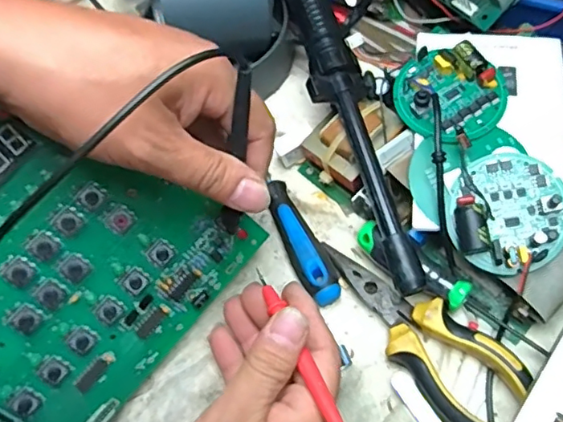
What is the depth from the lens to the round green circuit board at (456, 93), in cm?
35.8
